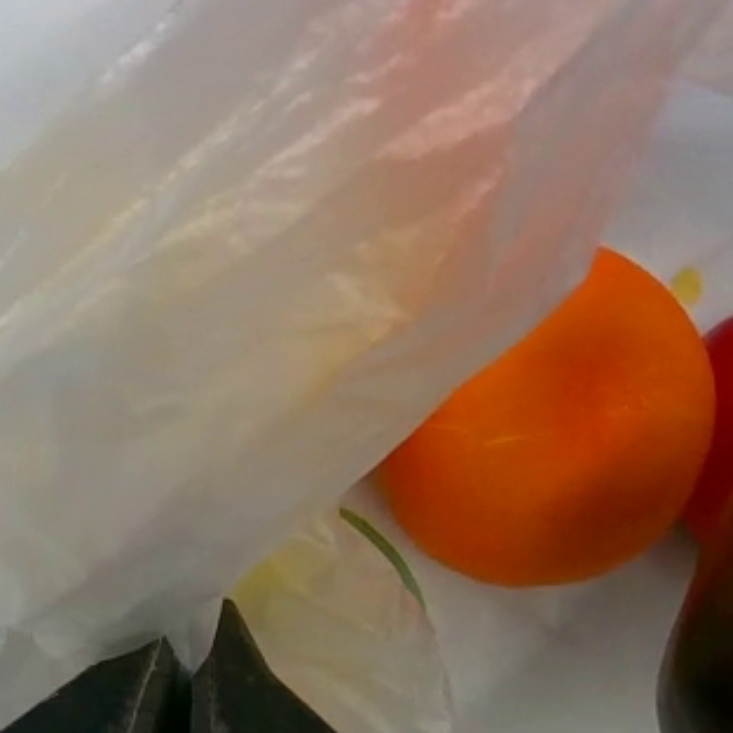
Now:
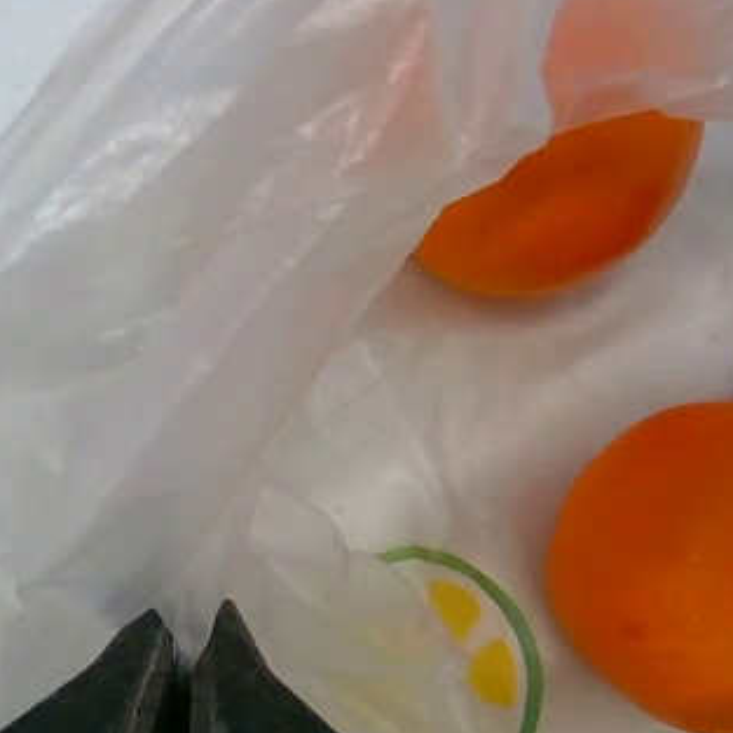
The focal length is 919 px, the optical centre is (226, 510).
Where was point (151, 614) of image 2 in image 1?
on the gripper
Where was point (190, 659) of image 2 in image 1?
on the gripper
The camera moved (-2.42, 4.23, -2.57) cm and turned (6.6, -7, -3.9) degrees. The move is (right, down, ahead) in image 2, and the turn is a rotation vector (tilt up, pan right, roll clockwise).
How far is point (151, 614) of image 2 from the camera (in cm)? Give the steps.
Match in image 1: it moves with the camera, so can't triangulate
Estimated depth ≈ 13.1 cm
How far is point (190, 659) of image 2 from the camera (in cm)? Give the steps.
Match in image 1: it moves with the camera, so can't triangulate
Estimated depth ≈ 11.6 cm
